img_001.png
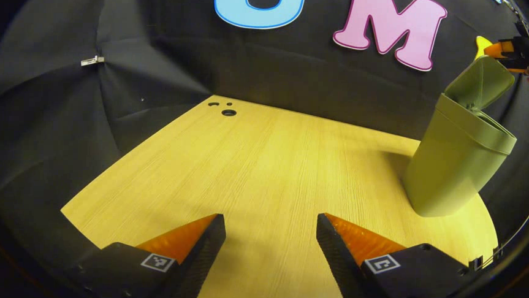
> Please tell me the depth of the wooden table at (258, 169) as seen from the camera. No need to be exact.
46 cm
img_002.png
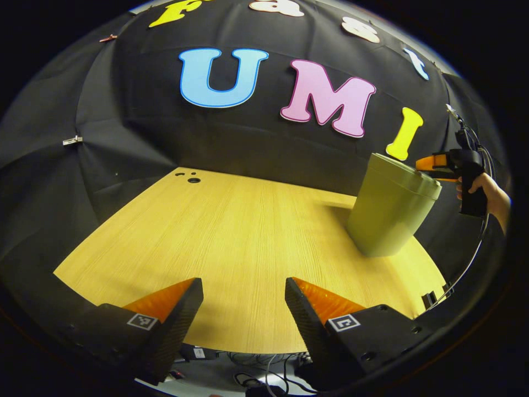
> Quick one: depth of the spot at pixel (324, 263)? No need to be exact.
40 cm
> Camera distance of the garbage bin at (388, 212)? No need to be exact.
37 cm
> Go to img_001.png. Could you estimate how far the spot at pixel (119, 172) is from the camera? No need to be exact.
37 cm
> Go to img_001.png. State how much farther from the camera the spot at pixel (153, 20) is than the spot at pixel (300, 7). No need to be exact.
7 cm
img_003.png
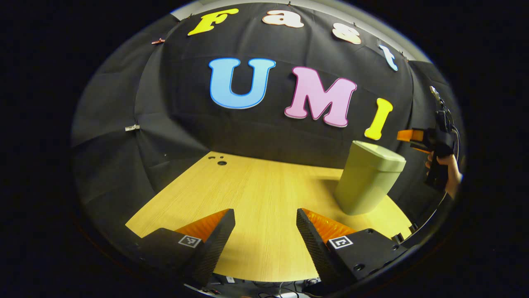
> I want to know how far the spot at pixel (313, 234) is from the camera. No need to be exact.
9 cm
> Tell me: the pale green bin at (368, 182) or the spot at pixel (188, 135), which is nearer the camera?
The pale green bin at (368, 182)
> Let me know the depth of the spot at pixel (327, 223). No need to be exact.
10 cm
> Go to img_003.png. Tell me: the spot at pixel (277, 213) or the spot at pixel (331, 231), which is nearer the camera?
The spot at pixel (331, 231)
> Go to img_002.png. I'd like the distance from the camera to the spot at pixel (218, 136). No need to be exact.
66 cm
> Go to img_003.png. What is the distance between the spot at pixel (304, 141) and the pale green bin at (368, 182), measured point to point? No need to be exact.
44 cm
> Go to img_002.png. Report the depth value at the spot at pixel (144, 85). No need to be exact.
45 cm
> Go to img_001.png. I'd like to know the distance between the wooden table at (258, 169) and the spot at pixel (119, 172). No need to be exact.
34 cm
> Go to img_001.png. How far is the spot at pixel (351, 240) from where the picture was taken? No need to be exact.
11 cm
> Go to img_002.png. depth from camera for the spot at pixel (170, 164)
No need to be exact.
74 cm
